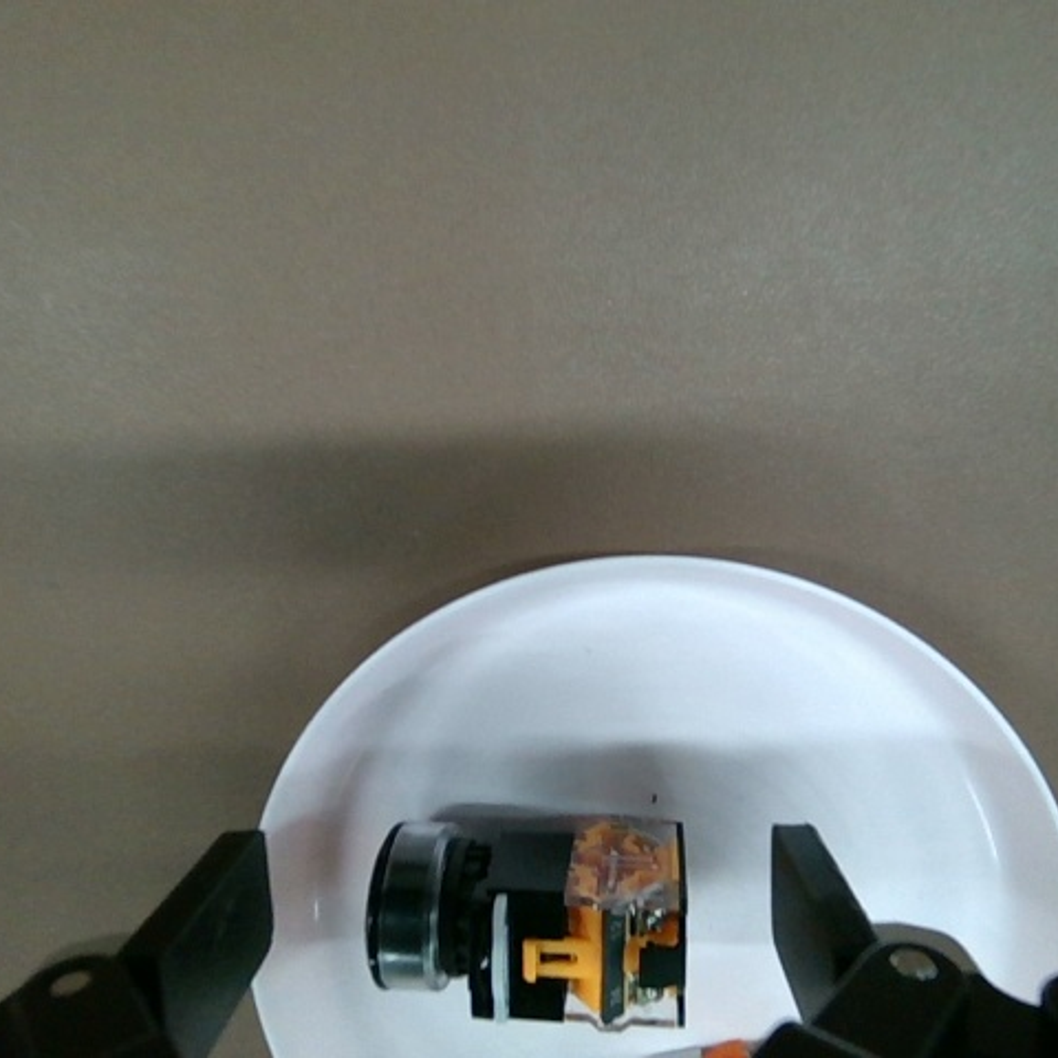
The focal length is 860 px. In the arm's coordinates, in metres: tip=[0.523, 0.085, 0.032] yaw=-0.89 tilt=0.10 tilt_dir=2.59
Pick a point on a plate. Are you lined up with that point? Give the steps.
Plate: pixel (730, 699)
Spot straight below the gripper: (542, 764)
Gap right in the image ≈ 0.044 m
Gap up in the image ≈ 0.017 m
Image right, in the arm's axes = (cos(yaw), sin(yaw)) = (cos(-0.89), sin(-0.89)) = (0.629, -0.777)
Image up, in the arm's axes = (-sin(yaw), cos(yaw)) = (0.777, 0.629)
Move = gap right × image right + gap up × image up = 0.044 × (0.629, -0.777) + 0.017 × (0.777, 0.629) = (0.041, -0.023) m
New position = tip + move = (0.523, 0.085) + (0.041, -0.023) = (0.564, 0.062) m
Length of the move = √(0.041² + (-0.023)²) = 0.047 m
Lined up (within 0.02 m)? 0.047 ≥ 0.02, so no
